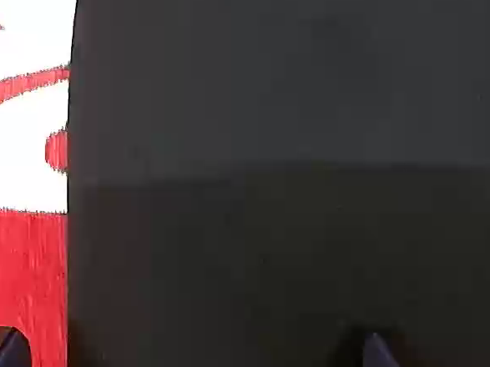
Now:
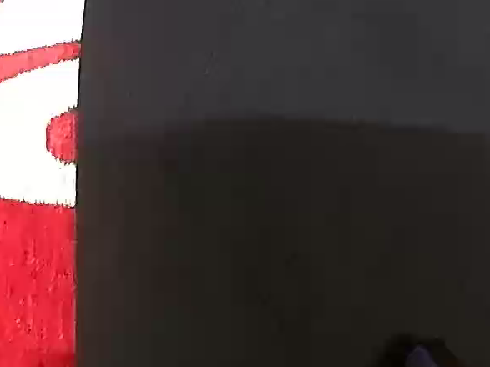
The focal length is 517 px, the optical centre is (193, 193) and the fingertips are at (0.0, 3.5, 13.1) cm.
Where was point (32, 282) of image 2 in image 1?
[32, 284]
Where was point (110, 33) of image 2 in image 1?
[93, 53]
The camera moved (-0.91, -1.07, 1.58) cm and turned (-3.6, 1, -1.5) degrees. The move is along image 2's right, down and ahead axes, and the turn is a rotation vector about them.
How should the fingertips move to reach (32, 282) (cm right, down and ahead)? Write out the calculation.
In image 1: (32, 284)
Lens distortion: small
With the camera's turn undone = (32, 284) rotated by (3.6, -1, 1.5) degrees = (22, 247)
Parallax in y = 247 - 282 = -35 px
Pixels from centre = 247 - 193 = 54 px
Depth = (focal length * move down - pixels from centre * move ahead) / parallax = (517 * (-1.07) - 54 * 1.58) / (-35) = (-553.19 - 85.32) / (-35) = -638.51 / (-35) = 18.2 cm
Right of the camera ~ -6.0 cm
Down from the camera ~ 3.3 cm
From the fingertips = (right, down, depth) - fingertips = (-6.0, 3.3, 18.2) - (0.0, 3.5, 13.1) = (-6.0, -0.2, 5.1) cm
Would closing now pinch that exact spot? no
